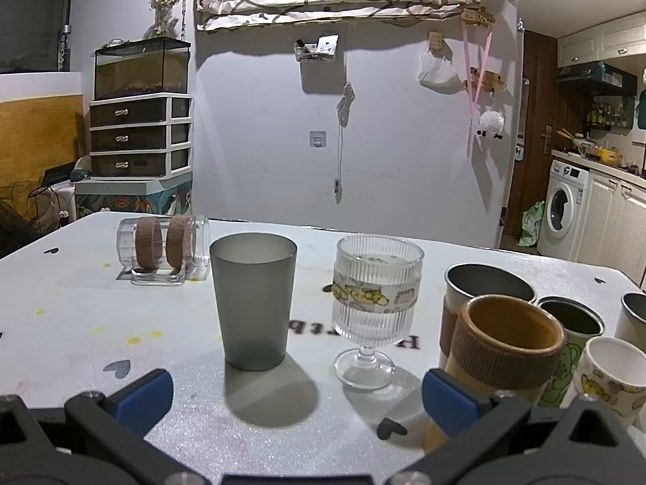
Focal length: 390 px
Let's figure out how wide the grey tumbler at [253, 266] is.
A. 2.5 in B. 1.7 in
A

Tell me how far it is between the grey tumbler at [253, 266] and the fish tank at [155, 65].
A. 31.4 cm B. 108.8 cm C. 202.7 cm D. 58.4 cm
B

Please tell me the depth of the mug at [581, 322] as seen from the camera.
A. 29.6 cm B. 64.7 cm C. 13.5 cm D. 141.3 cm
A

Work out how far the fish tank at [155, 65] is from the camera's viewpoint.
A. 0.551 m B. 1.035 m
B

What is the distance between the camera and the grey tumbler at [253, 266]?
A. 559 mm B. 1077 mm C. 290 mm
C

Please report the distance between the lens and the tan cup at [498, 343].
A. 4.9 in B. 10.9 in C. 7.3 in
C

